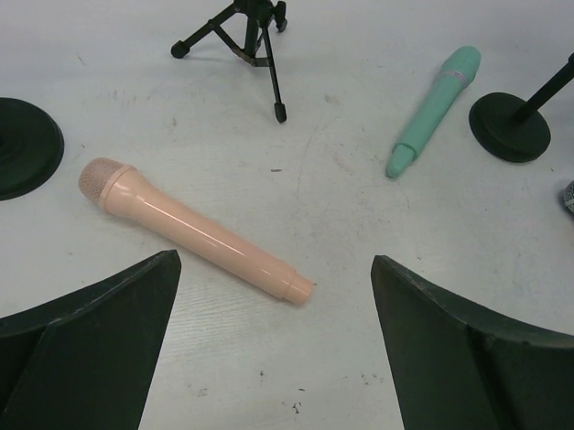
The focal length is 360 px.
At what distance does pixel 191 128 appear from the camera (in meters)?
0.401

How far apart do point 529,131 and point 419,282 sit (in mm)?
486

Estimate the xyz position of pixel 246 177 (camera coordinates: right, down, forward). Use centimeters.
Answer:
(-4.4, -4.1, 39.2)

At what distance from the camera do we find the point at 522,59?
0.562 meters

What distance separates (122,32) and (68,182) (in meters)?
0.206

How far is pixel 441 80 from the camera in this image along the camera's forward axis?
18.22 inches

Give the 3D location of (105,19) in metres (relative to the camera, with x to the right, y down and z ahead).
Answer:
(-0.220, -0.238, 0.435)

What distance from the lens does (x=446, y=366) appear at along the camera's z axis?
0.080m

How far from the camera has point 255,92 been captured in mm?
437

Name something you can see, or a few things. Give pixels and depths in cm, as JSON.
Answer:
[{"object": "pink mic", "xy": [200, 237], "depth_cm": 32.3}]

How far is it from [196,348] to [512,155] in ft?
1.459

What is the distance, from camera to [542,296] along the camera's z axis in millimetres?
405

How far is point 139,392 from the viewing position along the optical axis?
0.112m

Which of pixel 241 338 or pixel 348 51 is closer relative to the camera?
pixel 241 338

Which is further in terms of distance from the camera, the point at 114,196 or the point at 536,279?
the point at 536,279

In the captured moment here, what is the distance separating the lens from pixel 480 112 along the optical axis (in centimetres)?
47.5

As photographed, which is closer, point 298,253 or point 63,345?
point 63,345

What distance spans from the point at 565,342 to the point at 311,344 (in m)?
0.294
